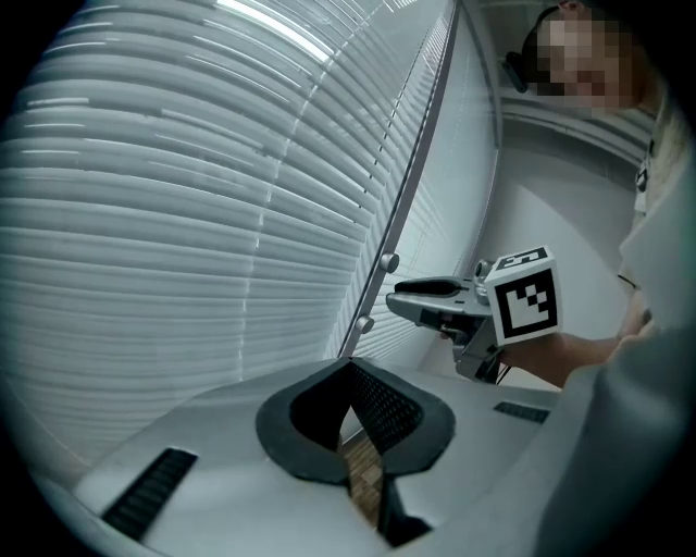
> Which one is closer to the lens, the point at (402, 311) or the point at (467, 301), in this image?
The point at (467, 301)
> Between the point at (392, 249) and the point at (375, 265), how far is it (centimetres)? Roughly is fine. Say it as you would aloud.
Five centimetres
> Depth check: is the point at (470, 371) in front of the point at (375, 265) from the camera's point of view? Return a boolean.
True
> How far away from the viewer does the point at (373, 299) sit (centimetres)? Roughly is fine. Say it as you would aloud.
Thirty-two centimetres
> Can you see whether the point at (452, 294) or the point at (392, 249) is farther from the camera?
The point at (392, 249)
